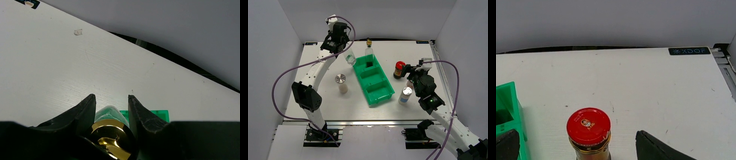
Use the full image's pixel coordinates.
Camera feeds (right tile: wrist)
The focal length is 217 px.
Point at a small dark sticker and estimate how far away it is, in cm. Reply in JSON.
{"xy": [689, 51], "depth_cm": 61.1}
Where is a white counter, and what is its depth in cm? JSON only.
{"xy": [657, 96], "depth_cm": 51.9}
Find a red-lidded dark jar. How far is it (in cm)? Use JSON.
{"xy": [590, 141], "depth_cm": 30.7}
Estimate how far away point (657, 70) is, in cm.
57.6
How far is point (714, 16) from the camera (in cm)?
56.6
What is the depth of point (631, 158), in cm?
42.8
